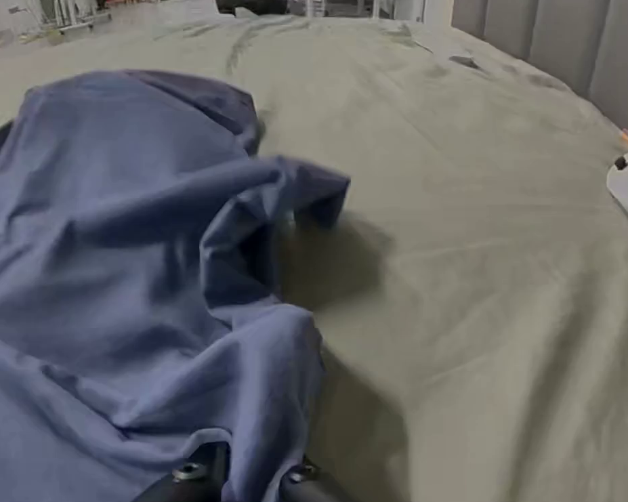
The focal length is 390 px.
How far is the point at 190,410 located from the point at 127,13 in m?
6.201

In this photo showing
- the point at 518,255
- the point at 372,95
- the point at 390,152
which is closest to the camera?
the point at 518,255

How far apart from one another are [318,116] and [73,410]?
0.287 m

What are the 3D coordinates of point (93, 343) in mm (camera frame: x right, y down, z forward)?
(-83, 35, 126)

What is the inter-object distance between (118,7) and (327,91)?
6897 millimetres

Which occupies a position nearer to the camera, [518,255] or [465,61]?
[518,255]

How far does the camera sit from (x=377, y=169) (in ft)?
0.852

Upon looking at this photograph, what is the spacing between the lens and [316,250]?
0.639 feet

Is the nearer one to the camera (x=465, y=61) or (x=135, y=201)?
(x=135, y=201)

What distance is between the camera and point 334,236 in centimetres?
20.3

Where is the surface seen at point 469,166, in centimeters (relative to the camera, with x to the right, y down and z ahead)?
(11.9, -6.4, 27.8)

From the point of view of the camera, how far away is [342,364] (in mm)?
148

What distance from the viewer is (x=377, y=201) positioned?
23.1 cm

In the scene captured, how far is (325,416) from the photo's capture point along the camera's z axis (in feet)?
0.429

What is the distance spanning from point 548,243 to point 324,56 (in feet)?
1.279

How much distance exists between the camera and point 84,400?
0.111 metres

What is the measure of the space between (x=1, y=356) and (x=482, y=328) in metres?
0.209

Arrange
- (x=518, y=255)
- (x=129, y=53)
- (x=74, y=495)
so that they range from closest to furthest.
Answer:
(x=74, y=495) → (x=518, y=255) → (x=129, y=53)

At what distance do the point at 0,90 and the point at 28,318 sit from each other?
0.562 m

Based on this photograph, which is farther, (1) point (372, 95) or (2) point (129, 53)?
(2) point (129, 53)

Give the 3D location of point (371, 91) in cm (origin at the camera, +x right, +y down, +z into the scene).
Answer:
(6.4, -16.7, 38.2)

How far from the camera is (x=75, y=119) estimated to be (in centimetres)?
22.2

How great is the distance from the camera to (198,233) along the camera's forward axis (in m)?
0.160
